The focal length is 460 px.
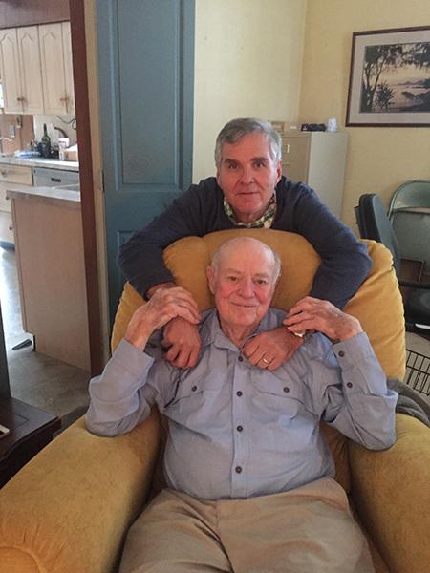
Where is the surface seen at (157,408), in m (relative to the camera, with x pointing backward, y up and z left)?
(-1.36, -0.36, 0.17)

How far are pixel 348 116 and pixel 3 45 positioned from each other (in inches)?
147

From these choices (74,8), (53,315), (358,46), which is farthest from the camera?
(358,46)

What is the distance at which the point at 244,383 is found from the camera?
123 cm

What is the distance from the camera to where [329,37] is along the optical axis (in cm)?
351

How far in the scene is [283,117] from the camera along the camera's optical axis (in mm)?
3568

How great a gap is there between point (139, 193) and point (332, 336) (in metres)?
1.54

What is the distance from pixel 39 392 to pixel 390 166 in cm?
290

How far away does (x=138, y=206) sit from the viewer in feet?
7.99

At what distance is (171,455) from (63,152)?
436 cm

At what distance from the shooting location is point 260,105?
323cm

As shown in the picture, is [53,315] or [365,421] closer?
[365,421]

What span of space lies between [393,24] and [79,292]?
2.85 m

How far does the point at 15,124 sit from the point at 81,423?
5341mm

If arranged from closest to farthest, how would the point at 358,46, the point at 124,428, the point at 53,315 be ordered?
the point at 124,428 < the point at 53,315 < the point at 358,46

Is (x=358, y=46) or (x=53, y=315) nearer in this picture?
(x=53, y=315)

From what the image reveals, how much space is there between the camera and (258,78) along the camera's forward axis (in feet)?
10.3

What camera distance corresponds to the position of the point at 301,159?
3.15 meters

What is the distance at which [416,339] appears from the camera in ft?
10.6

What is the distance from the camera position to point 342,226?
149 cm

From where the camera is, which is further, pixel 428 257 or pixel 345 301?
pixel 428 257

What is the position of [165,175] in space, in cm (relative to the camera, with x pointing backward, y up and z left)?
(-249, 60, 26)

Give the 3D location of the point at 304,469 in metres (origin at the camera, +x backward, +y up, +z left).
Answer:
(-1.19, -0.47, -0.23)
